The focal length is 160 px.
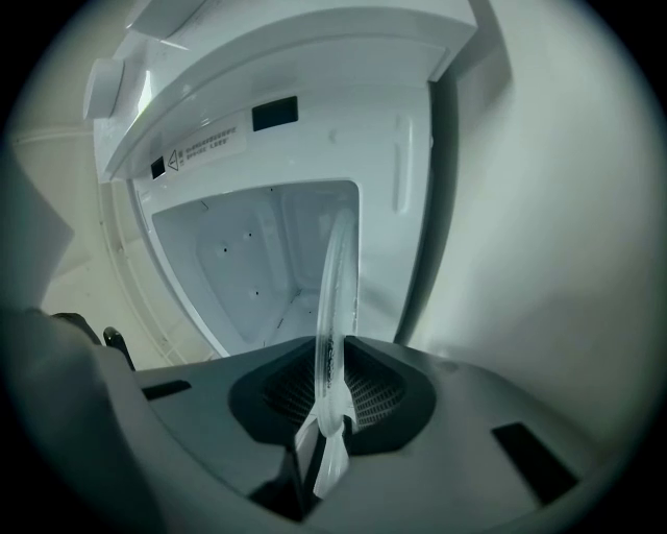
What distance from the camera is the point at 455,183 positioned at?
0.063 meters

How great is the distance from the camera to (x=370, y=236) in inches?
2.80

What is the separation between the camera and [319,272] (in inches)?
16.24

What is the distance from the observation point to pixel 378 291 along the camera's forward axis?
86 millimetres

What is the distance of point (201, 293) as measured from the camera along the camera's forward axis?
0.148 m

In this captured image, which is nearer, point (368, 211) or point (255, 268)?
point (368, 211)

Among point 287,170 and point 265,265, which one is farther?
point 265,265

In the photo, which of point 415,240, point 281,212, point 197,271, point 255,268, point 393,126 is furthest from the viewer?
point 281,212

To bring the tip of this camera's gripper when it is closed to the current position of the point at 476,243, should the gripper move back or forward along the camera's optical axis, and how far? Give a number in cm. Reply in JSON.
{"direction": "back", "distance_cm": 5.2}

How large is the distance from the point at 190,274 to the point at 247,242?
13.8 centimetres

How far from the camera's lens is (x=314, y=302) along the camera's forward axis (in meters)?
0.410

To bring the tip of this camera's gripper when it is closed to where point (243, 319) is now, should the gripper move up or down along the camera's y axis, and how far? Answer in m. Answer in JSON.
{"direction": "down", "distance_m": 0.043}

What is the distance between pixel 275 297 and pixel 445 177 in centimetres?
36.4

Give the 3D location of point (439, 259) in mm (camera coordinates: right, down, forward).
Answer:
(62, -2, 85)

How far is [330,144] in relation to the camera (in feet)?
0.177

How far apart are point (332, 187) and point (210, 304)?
0.280 meters

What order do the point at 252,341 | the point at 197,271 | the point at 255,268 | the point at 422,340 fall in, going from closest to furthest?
the point at 422,340 → the point at 197,271 → the point at 252,341 → the point at 255,268

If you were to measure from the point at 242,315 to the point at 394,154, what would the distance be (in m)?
0.286

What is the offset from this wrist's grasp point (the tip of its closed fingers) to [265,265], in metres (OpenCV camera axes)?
(-0.145, -0.047, 0.210)

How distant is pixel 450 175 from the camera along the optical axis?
66mm

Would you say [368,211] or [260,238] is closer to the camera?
[368,211]

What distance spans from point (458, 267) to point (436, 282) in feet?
0.076

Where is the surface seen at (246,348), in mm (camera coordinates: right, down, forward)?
(-152, 145, 223)

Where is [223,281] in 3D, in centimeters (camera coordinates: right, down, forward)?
(-16.2, 2.7, 19.6)

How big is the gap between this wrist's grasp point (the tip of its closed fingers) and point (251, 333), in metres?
0.215

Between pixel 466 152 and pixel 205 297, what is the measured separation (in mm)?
257

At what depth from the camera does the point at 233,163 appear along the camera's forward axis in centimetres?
6.1
